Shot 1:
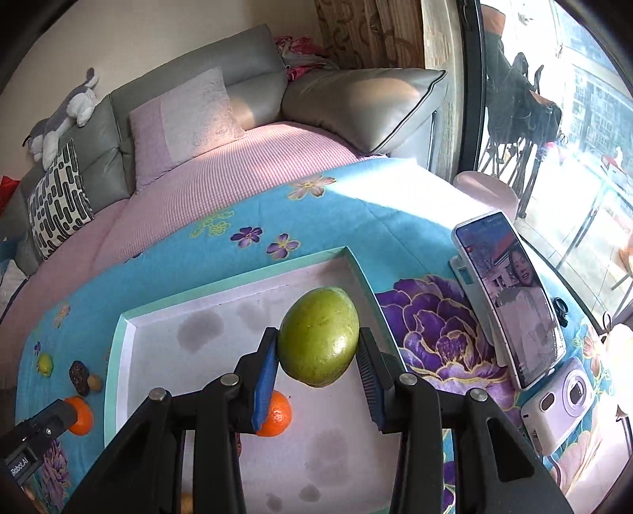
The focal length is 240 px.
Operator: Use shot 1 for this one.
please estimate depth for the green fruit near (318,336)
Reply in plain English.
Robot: It's roughly 102 mm from the lens.
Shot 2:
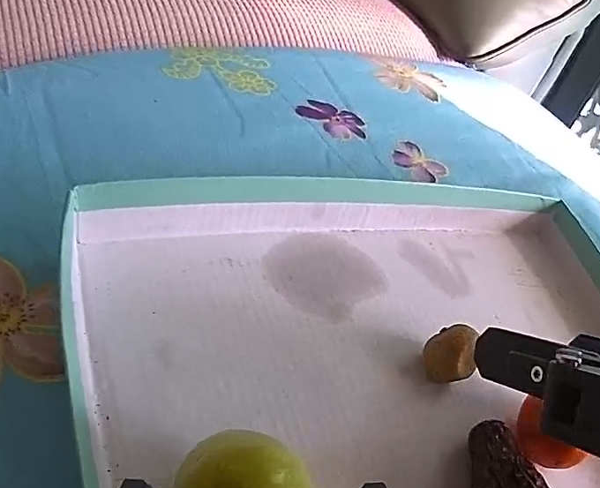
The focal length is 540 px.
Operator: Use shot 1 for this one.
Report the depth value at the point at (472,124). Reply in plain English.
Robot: Estimated at 651 mm.
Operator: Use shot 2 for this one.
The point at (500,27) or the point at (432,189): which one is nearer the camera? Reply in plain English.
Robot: I'd say the point at (432,189).
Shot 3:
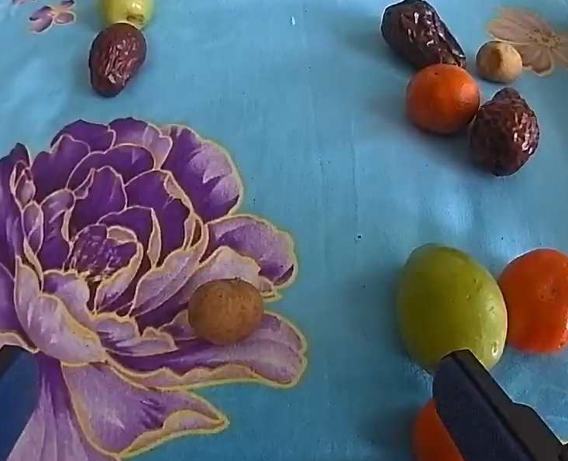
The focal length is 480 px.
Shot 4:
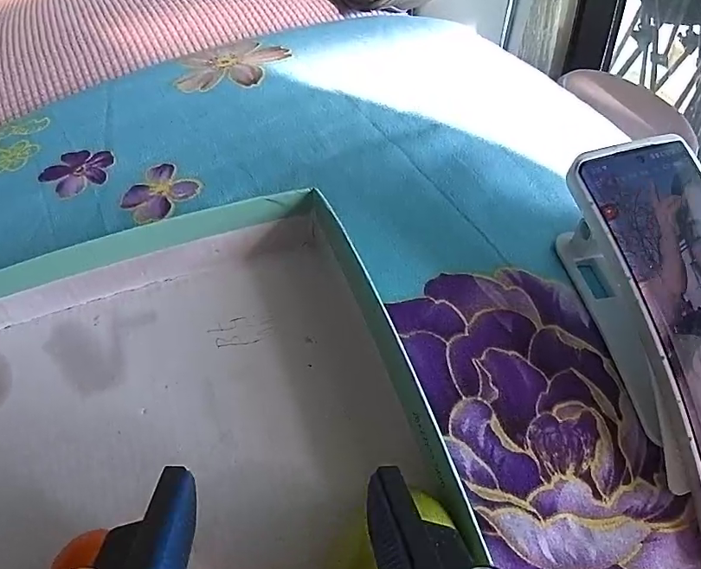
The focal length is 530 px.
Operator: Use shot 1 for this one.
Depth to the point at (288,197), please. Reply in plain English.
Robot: Its depth is about 372 mm.
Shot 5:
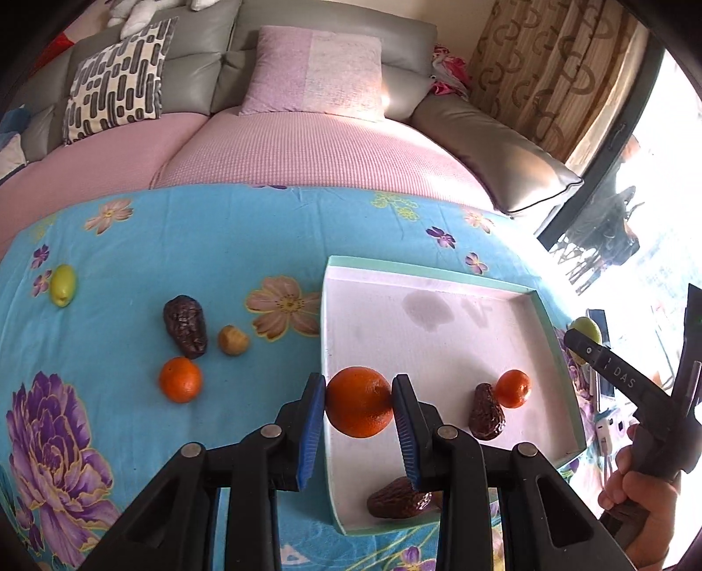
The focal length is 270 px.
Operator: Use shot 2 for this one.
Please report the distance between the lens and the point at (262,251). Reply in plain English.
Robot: 248 mm or so.
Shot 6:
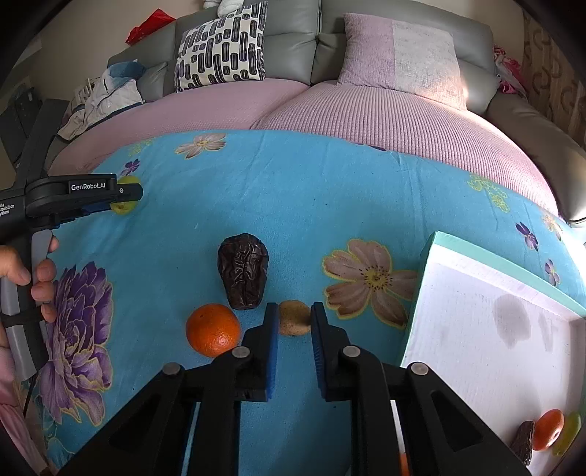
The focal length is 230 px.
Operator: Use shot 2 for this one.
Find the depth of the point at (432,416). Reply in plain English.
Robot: About 213 mm from the camera.
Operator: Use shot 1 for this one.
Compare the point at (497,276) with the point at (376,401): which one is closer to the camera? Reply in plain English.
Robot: That would be the point at (376,401).
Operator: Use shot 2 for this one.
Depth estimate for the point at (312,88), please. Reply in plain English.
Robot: 387 mm from the camera.
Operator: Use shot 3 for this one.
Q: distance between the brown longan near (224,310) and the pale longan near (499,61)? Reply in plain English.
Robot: That's roughly 195 mm.
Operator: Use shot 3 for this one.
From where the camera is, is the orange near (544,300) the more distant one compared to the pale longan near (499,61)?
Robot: no
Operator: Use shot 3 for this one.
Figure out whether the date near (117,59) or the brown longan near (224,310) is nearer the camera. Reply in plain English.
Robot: The nearer one is the brown longan.
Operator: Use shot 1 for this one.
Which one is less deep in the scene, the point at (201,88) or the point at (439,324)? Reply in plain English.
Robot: It looks like the point at (439,324) is nearer.
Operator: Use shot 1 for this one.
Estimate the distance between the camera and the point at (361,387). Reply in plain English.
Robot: It's roughly 177 mm from the lens.
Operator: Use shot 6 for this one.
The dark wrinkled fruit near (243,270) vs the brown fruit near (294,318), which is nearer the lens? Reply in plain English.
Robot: Should be the brown fruit.
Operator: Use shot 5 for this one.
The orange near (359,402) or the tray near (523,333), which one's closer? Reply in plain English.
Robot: Closer: the orange
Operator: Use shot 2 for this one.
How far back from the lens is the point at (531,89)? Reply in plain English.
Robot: The depth is 727 mm.
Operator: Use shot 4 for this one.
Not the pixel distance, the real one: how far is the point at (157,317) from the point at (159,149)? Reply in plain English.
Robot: I'd say 126 mm.
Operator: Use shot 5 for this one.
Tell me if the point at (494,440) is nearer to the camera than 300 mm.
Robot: yes
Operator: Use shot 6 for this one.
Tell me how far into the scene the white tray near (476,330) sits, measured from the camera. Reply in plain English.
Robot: Roughly 121 mm from the viewpoint.
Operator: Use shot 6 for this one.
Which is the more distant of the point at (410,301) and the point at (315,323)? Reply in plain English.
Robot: My answer is the point at (410,301).
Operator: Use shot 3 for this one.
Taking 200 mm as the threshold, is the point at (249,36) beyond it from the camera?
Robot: yes
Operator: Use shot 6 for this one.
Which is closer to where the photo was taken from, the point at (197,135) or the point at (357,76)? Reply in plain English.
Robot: That would be the point at (197,135).
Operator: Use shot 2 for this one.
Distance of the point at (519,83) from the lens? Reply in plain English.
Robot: 690 mm from the camera.
